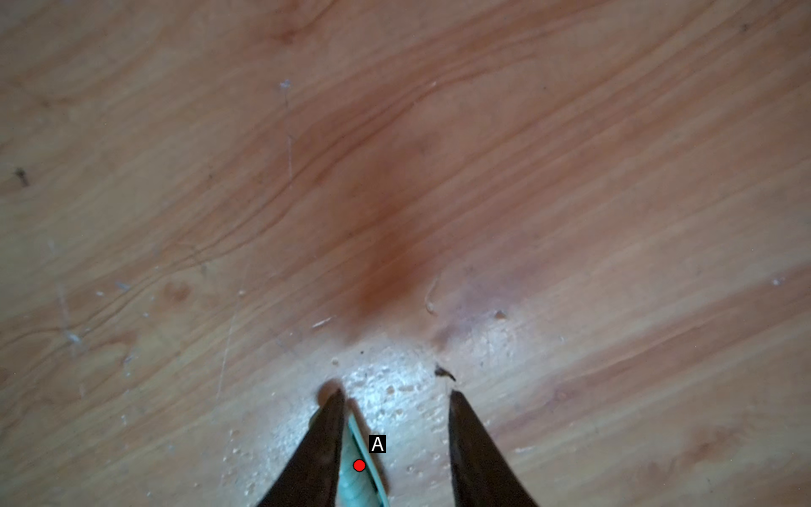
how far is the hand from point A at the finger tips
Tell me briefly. Straight-line range from the fingertips to point A: 0.05 m.
